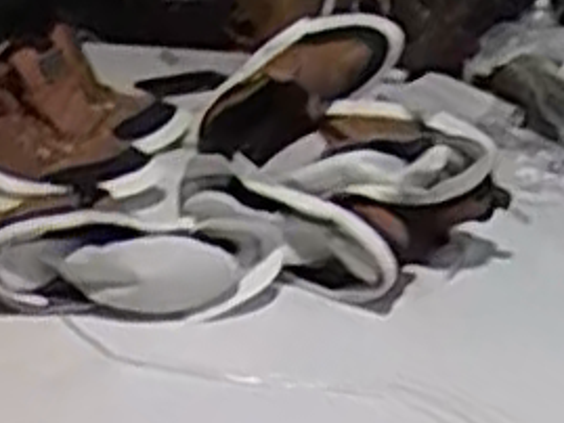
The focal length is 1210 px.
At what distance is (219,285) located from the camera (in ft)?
4.101

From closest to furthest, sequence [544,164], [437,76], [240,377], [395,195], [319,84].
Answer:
[240,377] → [395,195] → [319,84] → [544,164] → [437,76]

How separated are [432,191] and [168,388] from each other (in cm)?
38.4

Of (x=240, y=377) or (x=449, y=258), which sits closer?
(x=240, y=377)

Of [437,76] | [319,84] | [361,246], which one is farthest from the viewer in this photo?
[437,76]

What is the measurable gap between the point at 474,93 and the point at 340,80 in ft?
1.386

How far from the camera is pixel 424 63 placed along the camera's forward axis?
218.6cm

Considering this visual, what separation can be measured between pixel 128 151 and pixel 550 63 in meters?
0.675

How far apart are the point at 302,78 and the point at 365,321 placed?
45.0 centimetres

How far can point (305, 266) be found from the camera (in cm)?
131.7

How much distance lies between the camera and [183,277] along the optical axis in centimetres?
122.6

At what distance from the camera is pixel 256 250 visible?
4.332 feet

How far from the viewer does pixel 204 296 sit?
4.052 feet

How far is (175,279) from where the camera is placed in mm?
1225

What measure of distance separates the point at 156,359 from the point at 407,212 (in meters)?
0.384

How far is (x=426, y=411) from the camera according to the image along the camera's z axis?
110.8cm

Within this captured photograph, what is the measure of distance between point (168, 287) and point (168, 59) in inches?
40.29

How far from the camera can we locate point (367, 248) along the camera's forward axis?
127.2 centimetres

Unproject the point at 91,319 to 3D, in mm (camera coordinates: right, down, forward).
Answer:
(-184, 104, 1181)

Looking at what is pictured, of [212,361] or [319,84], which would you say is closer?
[212,361]

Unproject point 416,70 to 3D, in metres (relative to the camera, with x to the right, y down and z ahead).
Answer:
(0.247, -0.260, 2.222)

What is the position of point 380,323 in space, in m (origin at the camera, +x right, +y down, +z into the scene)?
(0.106, 0.121, 1.310)

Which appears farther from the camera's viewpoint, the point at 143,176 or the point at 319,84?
the point at 319,84
